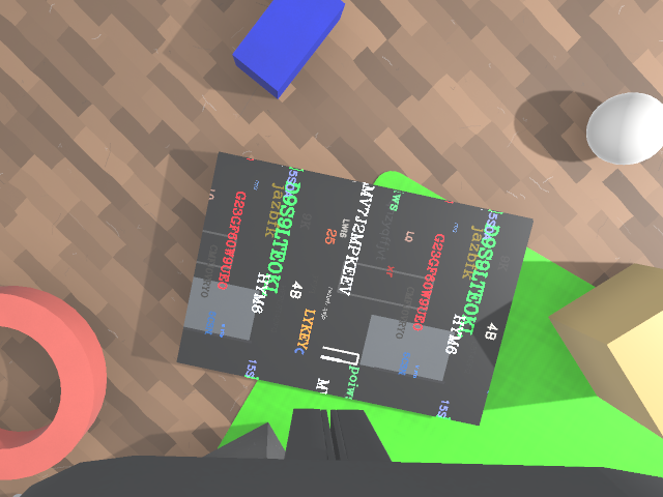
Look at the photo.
what sideways move puts the gripper in line with the cube at column 645, row 345? Reply in plain English.
=> Taken left-right from the claw, the cube at column 645, row 345 is located 17.4cm to the right.
What movement along the gripper's own three axes takes its tips to the ball? Reply in plain English.
=> The three-part move needed to put the fingertips on the ball is 17.2cm to the right, 8.9cm up and 18.3cm forward.
With respect to the TCP, which is closer, the book or the block at column 285, row 40? Reply in plain English.
=> The hand is nearer to either the book or the block at column 285, row 40, and that one is the book.
How far up or down in the gripper frame must the TCP shift to be aligned with pixel column 9, row 448? Reply in plain English.
=> To line the gripper up with pixel column 9, row 448 in its own frame, it must move 9.9cm down.
Determine whether pixel column 171, row 235 is within 10cm of the end-effector fingertips.
=> No
what sideways move puts the gripper in line with pixel column 9, row 448? Reply in plain English.
=> The lateral shift required before the jaws line up with pixel column 9, row 448 is 17.6cm to the left.
How far in front of the end effector tip, along its axis, is pixel column 9, row 448? Reply in plain English.
=> Only counting the approach direction, pixel column 9, row 448 is forward of the fingertip plane by 19.0cm.
What's the camera depth reading for the cube at column 645, row 345? Reply in plain English.
=> The estimated depth of the cube at column 645, row 345 from the camera is 27.7cm.
